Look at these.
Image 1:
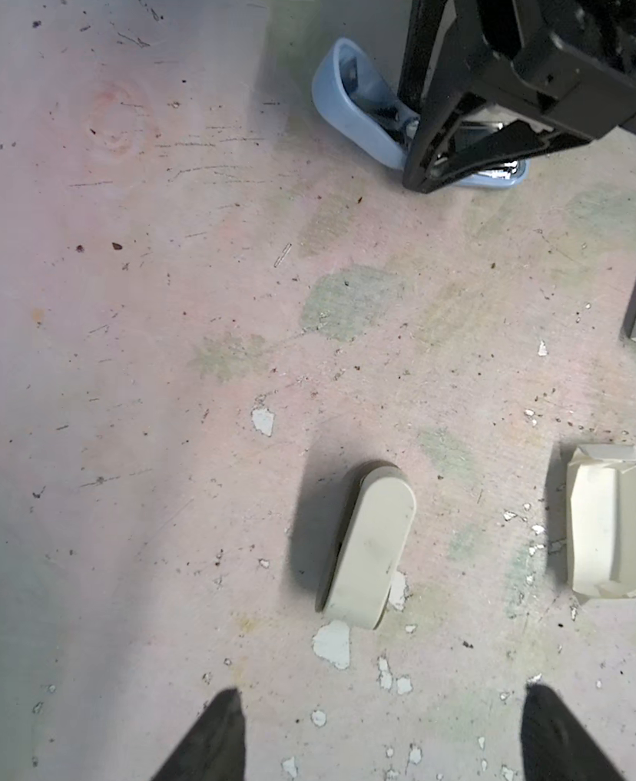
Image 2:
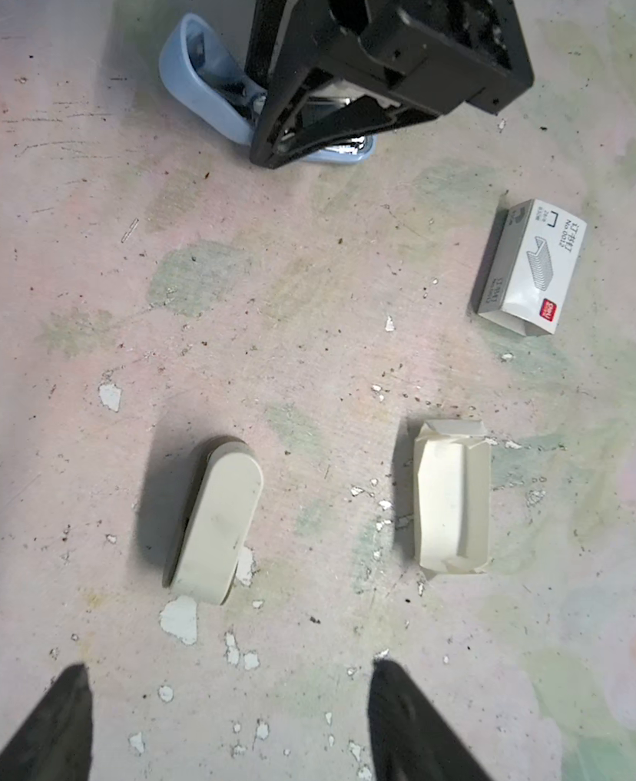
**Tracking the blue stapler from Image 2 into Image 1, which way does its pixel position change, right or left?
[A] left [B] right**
[B] right

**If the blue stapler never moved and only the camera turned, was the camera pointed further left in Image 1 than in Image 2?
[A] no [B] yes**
[B] yes

